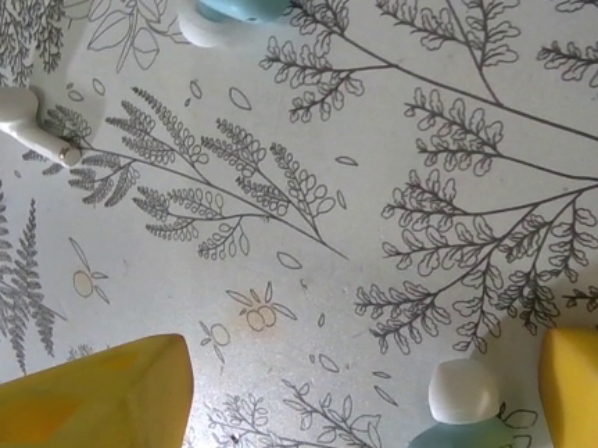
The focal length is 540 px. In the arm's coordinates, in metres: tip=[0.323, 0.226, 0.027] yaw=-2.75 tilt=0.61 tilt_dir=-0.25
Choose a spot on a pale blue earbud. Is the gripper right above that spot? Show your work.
Pale blue earbud: pixel (465, 436)
Where the gripper would land: (403, 325)
Offset right in the picture ≈ 0.015 m
Offset up in the picture ≈ -0.015 m
Picture right, in the arm's axes = (cos(yaw), sin(yaw)) = (cos(-2.75), sin(-2.75)) = (-0.924, -0.382)
Picture up, in the arm's axes = (-sin(yaw), cos(yaw)) = (0.382, -0.924)
Move = offset right × picture right + offset up × picture up = 0.015 × (-0.924, -0.382) + (-0.015) × (0.382, -0.924) = (-0.020, 0.008) m
Target = tip + move = (0.323, 0.226) + (-0.020, 0.008) = (0.303, 0.234) m
Length of the move = √((-0.020)² + 0.008²) = 0.022 m
Lined up (within 0.02 m)? 0.022 ≥ 0.02, so no
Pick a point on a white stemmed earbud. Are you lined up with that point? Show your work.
White stemmed earbud: pixel (27, 124)
Where the gripper would land: (403, 325)
Offset right in the picture ≈ -0.110 m
Offset up in the picture ≈ 0.040 m
Picture right, in the arm's axes = (cos(yaw), sin(yaw)) = (cos(-2.75), sin(-2.75)) = (-0.924, -0.382)
Picture up, in the arm's axes = (-sin(yaw), cos(yaw)) = (0.382, -0.924)
Move = offset right × picture right + offset up × picture up = -0.110 × (-0.924, -0.382) + 0.040 × (0.382, -0.924) = (0.117, 0.005) m
Target = tip + move = (0.323, 0.226) + (0.117, 0.005) = (0.440, 0.231) m
Length of the move = √(0.117² + 0.005²) = 0.117 m
Lined up (within 0.02 m)? 0.117 ≥ 0.02, so no
